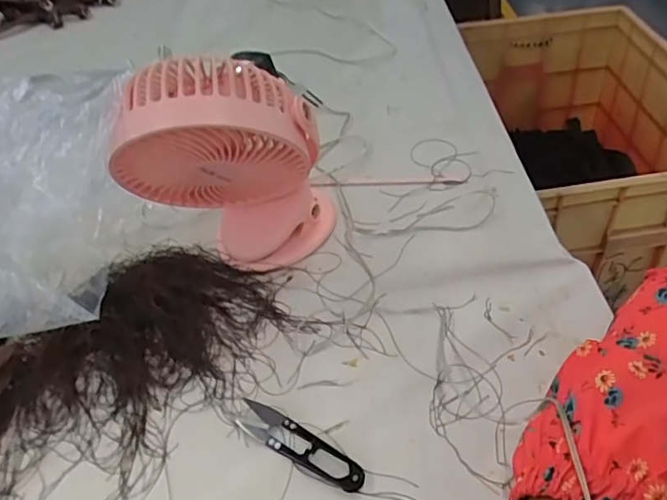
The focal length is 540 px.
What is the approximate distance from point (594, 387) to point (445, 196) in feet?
0.889

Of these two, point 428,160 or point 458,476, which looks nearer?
point 458,476

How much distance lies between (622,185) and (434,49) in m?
0.497

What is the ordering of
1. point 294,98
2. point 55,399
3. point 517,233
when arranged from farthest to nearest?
point 517,233, point 55,399, point 294,98

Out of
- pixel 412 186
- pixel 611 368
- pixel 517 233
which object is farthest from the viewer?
pixel 412 186

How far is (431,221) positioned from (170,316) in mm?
236

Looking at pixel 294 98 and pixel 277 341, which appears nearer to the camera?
pixel 294 98

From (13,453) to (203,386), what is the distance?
127 mm

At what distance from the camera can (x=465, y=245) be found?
0.468m

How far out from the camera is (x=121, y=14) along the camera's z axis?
37.05 inches

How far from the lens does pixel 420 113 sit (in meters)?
0.606

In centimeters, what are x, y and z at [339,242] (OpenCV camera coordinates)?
(0.6, -0.6, 48.8)

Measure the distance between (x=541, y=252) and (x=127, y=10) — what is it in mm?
812

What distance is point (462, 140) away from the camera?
57.2cm

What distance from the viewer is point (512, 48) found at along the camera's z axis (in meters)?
1.401

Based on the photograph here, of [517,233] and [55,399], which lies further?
[517,233]

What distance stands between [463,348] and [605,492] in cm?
16.2

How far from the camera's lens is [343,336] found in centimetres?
42.5

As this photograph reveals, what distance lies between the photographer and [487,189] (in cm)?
50.2

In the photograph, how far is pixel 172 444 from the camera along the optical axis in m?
0.383

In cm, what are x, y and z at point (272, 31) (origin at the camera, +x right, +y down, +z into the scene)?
(-9.2, -33.9, 86.4)

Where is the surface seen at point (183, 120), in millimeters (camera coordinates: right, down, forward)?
(-90, -79, 346)

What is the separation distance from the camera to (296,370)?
0.407 metres
